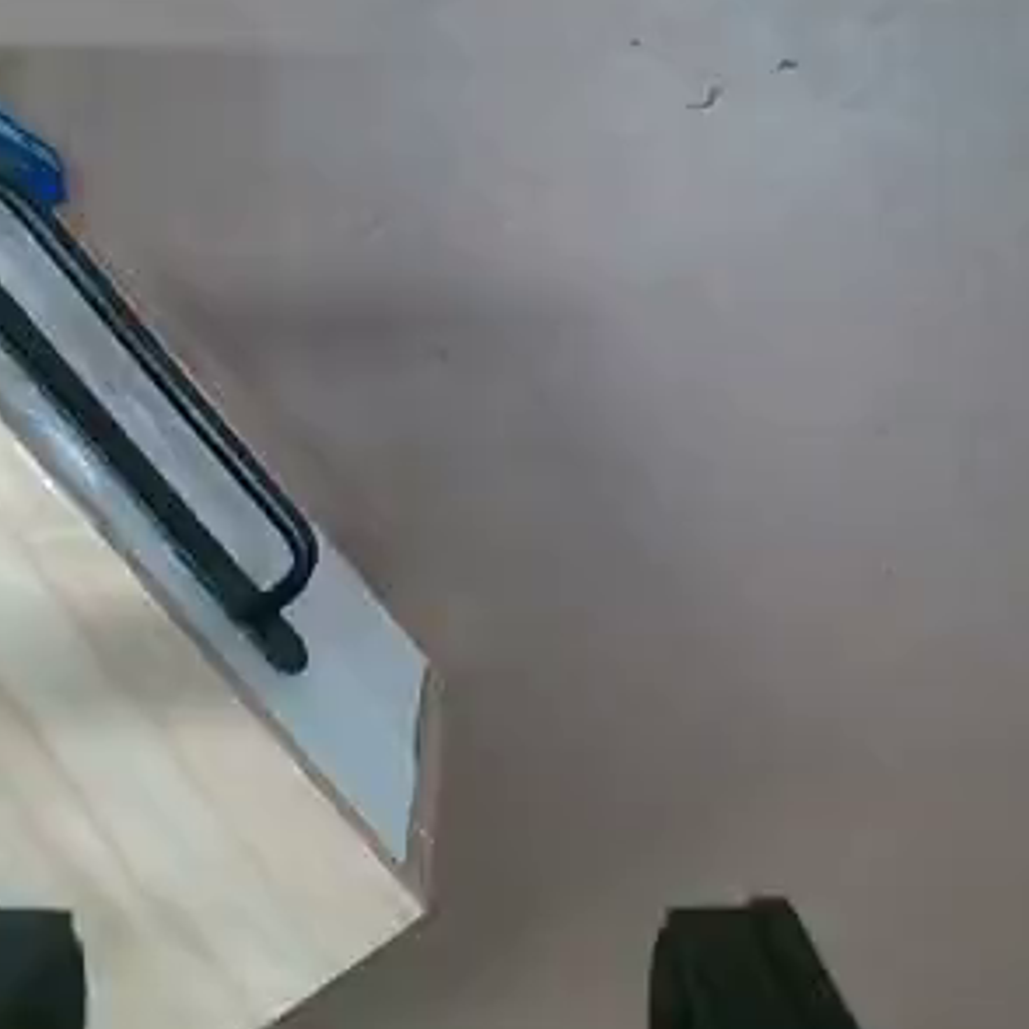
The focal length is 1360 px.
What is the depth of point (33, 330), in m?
0.42
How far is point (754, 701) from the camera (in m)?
0.61
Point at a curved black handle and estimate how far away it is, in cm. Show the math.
Pixel: (257, 607)
Opposite edges: (75, 423), (166, 346)
Size in pixels = √((166 - 75)² + (423 - 346)²) = 119 px
Actual size ≈ 3.9 cm
Distance = focal length × actual size / size in pixels = 1360 × 3.9 / 119 = 44.6 cm
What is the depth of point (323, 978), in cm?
41.6
